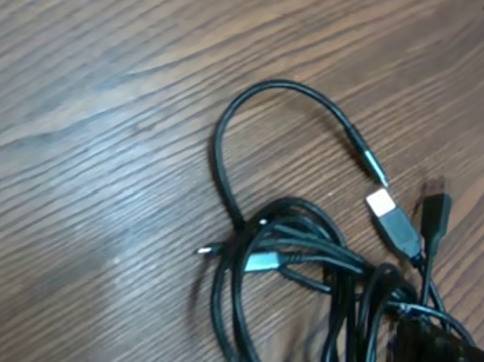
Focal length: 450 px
how far the silvery plug near (392, 220) from gripper fingers
A: 135 mm
B: 204 mm
C: 89 mm
Answer: B
fingertips—the black plug near (436, 214) distance?
A: 314 mm
B: 446 mm
C: 221 mm
Answer: C
